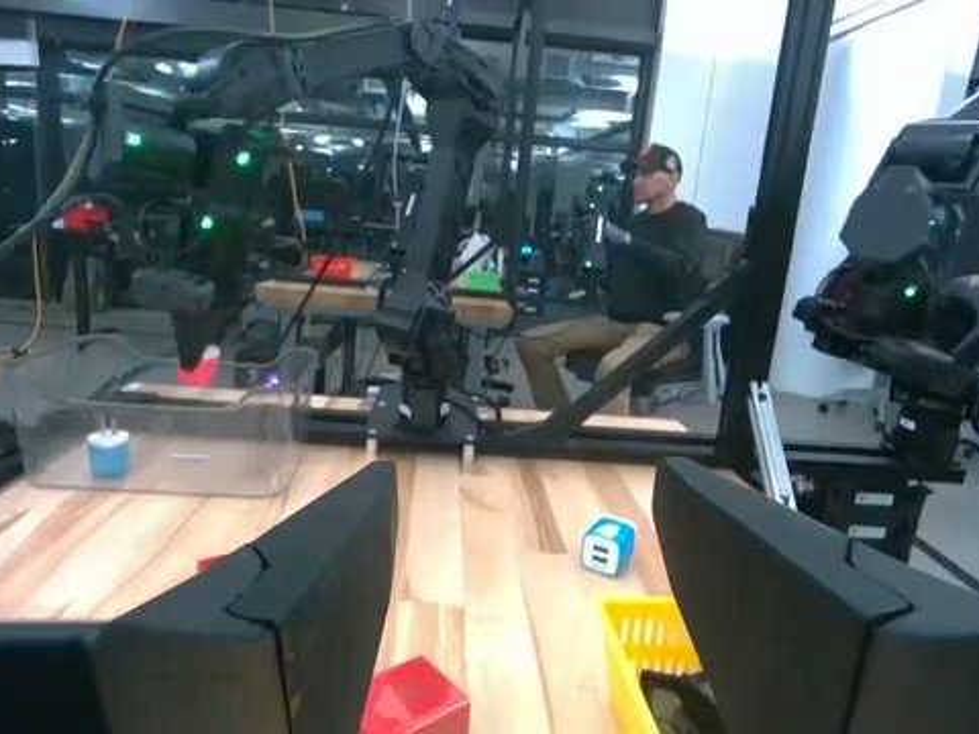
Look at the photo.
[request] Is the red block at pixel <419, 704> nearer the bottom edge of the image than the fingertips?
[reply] yes
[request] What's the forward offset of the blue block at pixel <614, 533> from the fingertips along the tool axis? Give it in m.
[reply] 0.350m
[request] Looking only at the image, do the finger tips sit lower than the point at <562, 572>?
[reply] no
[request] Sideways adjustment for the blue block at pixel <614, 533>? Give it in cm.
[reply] 9.8cm right
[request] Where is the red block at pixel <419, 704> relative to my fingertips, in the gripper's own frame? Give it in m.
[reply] 0.039m left, 0.215m down and 0.159m forward
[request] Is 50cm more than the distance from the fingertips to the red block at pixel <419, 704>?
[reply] yes
